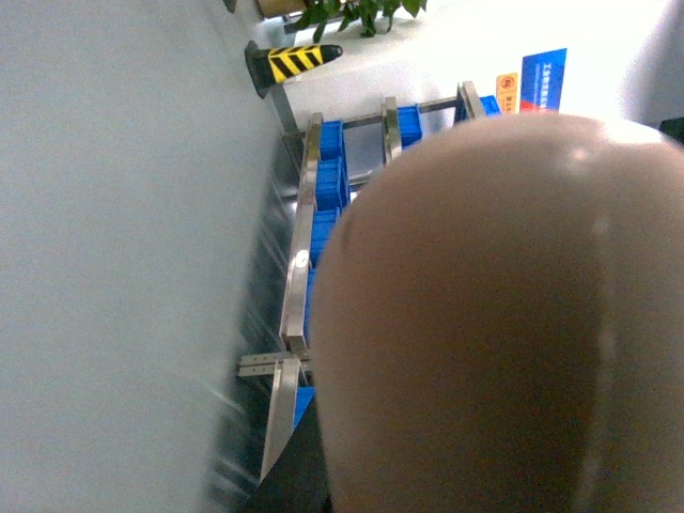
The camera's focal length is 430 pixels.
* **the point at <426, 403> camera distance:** 7.1 cm
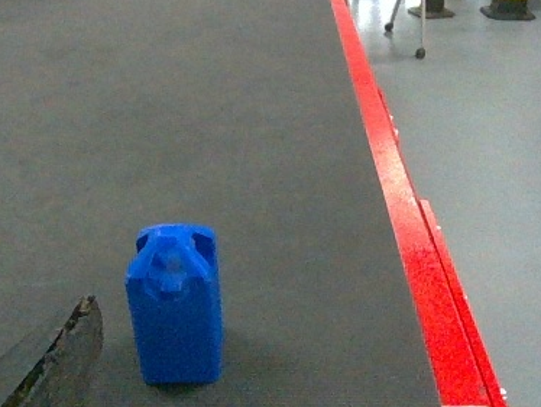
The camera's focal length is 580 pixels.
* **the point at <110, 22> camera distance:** 102.1 cm
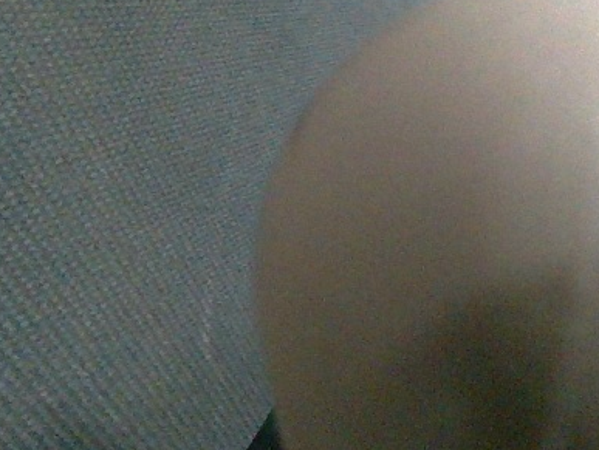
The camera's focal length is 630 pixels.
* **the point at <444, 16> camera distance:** 6.1 cm
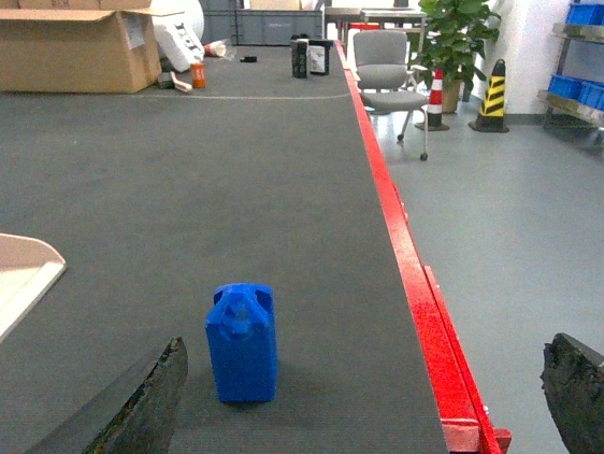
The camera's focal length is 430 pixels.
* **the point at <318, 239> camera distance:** 58.7 cm
